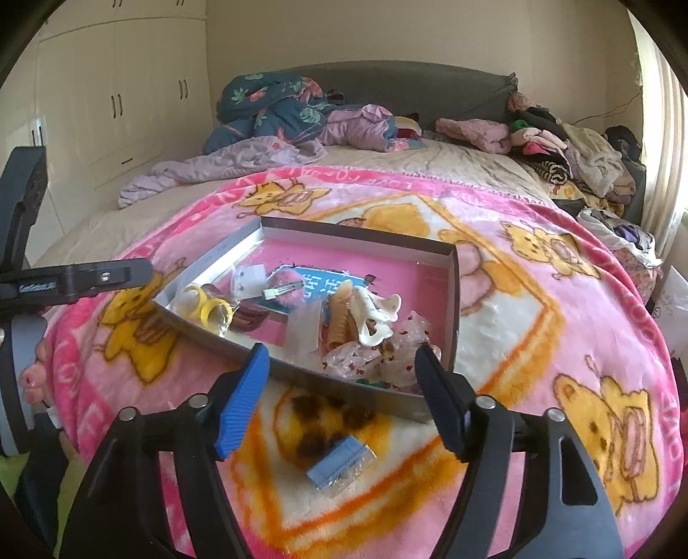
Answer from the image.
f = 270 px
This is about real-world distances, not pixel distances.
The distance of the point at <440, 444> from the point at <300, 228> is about 13.2 inches.
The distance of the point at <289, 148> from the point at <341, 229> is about 28.2 inches.
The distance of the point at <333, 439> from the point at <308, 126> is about 51.6 inches.
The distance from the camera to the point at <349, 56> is 62.6 inches.
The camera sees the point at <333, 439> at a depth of 6.9 inches.
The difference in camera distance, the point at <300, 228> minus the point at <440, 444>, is 9.0 inches.
